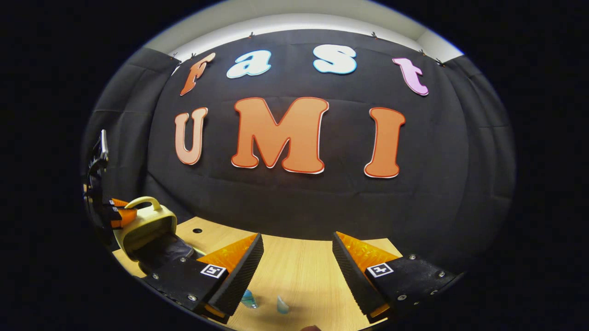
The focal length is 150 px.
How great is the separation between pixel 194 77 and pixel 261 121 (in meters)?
0.67

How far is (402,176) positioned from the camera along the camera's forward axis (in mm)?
488

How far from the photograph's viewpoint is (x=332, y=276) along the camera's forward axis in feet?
1.27

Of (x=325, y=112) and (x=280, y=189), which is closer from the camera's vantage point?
(x=325, y=112)

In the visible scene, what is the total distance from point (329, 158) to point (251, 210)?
16.35 inches

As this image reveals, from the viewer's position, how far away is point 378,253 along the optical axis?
8.9cm

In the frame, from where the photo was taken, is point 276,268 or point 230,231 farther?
point 230,231

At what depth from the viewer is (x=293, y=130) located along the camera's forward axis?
510mm

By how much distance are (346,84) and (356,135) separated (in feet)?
0.78

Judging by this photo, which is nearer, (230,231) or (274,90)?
(274,90)

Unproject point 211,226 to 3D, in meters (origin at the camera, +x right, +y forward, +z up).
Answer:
(-0.468, 0.664, -0.353)

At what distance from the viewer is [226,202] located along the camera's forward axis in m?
0.62

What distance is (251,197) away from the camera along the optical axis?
23.44 inches

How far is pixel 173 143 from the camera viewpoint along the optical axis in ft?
1.98

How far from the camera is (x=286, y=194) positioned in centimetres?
56.9

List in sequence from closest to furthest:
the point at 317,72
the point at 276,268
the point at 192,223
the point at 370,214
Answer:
the point at 276,268 < the point at 317,72 < the point at 370,214 < the point at 192,223

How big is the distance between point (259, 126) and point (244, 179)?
0.25 metres

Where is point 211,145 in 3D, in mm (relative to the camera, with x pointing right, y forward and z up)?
(-377, 570, 123)

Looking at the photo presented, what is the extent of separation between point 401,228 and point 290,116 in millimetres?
777

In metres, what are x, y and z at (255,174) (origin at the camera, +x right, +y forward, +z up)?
(-0.163, 0.565, -0.022)

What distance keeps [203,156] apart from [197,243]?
471 mm

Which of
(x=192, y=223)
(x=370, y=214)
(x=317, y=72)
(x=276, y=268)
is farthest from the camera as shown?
(x=192, y=223)

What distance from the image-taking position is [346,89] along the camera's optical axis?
46.7cm
